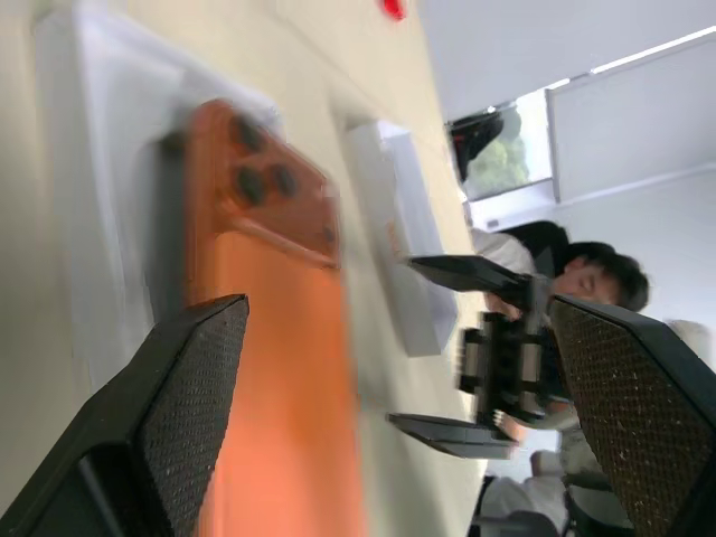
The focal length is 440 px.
Work out which of the person near (581,280) and the point at (578,347) is closer to the camera.
the point at (578,347)
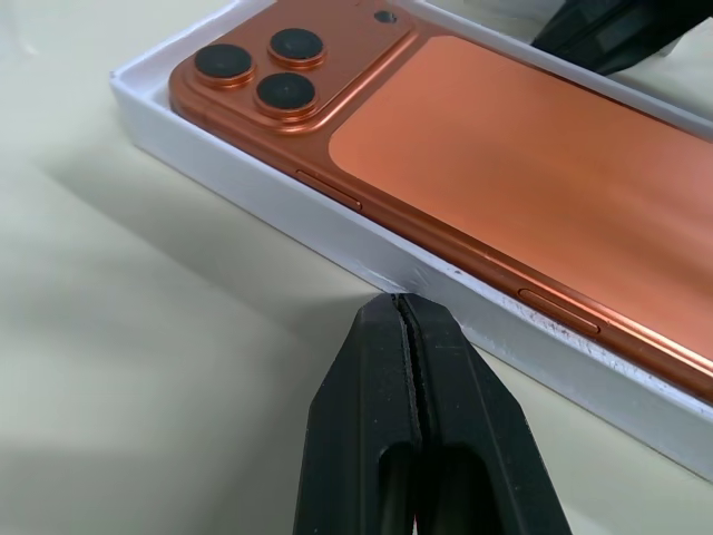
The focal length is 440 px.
Work out which of the shallow white box near (279,205) and the point at (58,470) is closer to the camera.
the point at (58,470)
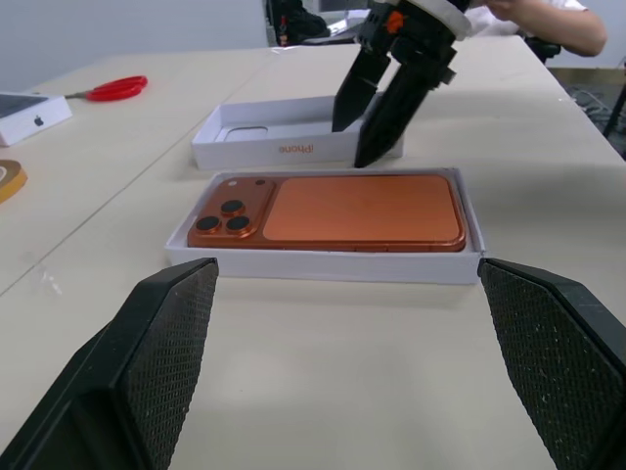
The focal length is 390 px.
Work out which of the point at (86,260) and the point at (419,231) is closer to the camera.
the point at (419,231)
